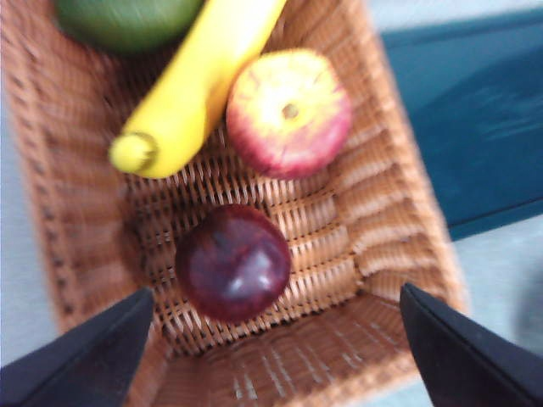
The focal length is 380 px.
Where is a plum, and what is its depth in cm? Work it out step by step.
Position in the image: (233, 264)
Edges: (192, 303), (276, 226)
Span in pixels = √((276 − 192)² + (303 − 226)²) = 114 px
True span ≈ 5.6 cm
Depth = focal length × true span ÷ span in pixels = 380 × 5.6 ÷ 114 = 18.7 cm
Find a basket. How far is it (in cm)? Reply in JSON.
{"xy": [77, 170], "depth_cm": 20.0}
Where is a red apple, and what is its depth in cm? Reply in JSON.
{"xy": [288, 113], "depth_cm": 19.6}
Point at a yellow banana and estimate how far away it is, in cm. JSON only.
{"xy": [196, 85], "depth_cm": 20.6}
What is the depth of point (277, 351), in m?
0.22
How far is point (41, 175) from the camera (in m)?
0.18
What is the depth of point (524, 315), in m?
0.28
